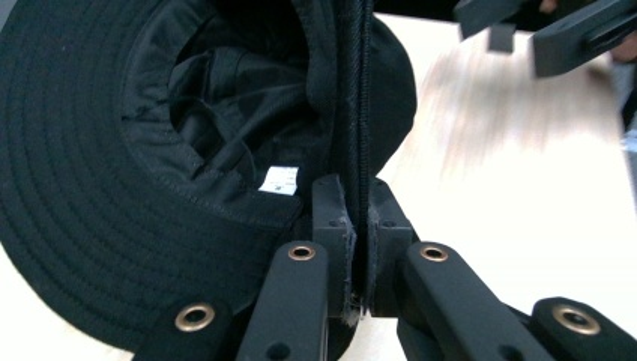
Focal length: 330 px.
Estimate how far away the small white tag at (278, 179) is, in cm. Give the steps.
Actual size ≈ 2.0 cm
Edges: (264, 178), (296, 181)
Size in the image = √((296 - 264)² + (181 - 178)²) = 32 px
Distance = focal length · actual size / size in the image = 330 · 2.0 / 32 = 20.6 cm
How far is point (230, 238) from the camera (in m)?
0.183
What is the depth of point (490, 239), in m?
0.176
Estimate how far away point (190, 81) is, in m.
0.230
